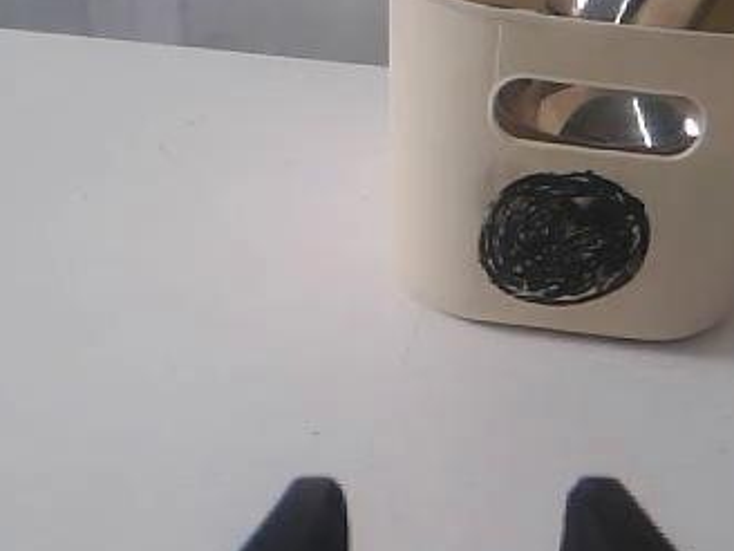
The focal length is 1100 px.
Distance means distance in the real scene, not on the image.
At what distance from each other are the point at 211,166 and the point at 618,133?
245 millimetres

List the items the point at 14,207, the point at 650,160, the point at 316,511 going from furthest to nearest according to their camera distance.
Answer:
the point at 14,207 > the point at 650,160 > the point at 316,511

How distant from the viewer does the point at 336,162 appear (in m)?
0.60

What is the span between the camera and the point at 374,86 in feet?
2.26

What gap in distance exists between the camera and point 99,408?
41.8 cm

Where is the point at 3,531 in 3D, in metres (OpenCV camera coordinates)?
(-0.116, 0.082, 0.364)

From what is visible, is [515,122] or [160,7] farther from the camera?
[160,7]

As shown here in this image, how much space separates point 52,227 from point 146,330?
0.324 ft

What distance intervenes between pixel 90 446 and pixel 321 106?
0.32 m

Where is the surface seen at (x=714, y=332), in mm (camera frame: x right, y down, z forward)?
(154, 25, 479)

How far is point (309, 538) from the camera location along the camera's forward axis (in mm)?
101

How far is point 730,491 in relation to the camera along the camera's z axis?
0.39 metres

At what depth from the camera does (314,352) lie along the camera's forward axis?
45.2 centimetres

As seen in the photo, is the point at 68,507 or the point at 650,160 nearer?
the point at 68,507

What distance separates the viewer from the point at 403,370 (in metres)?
0.44

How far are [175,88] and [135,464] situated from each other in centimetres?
33.0

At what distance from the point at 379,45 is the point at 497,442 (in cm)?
42.4

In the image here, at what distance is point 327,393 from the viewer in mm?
431

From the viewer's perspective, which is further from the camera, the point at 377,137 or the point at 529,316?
the point at 377,137

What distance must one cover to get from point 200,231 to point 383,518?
20.5 centimetres

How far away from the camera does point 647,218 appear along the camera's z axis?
0.42 meters

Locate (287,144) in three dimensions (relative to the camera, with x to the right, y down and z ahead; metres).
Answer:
(-0.044, -0.073, 0.615)

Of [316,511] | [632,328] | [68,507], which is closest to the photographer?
[316,511]
